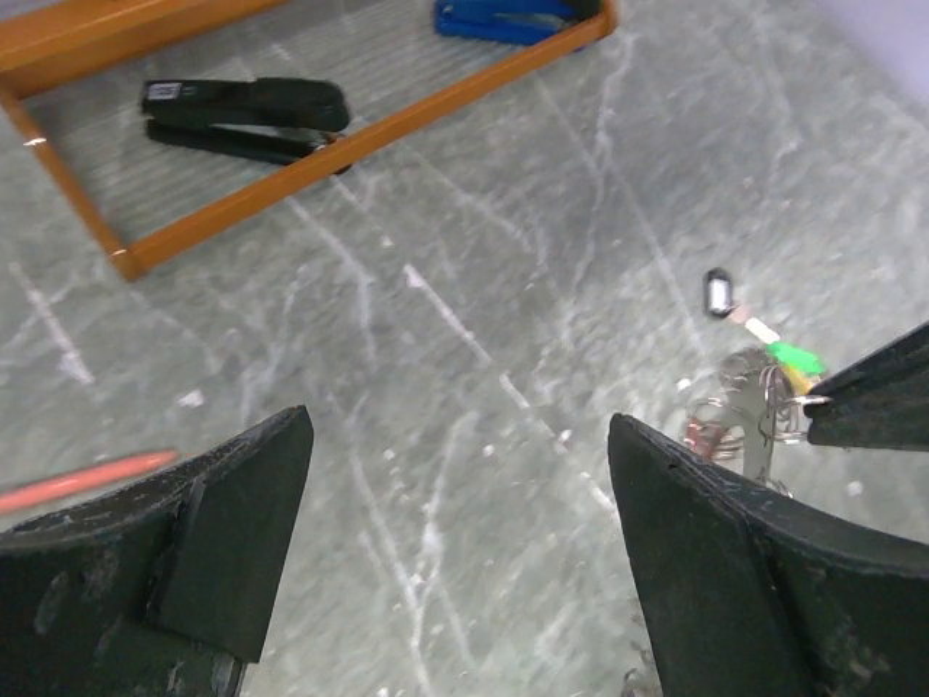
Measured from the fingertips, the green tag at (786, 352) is forty-three centimetres away.
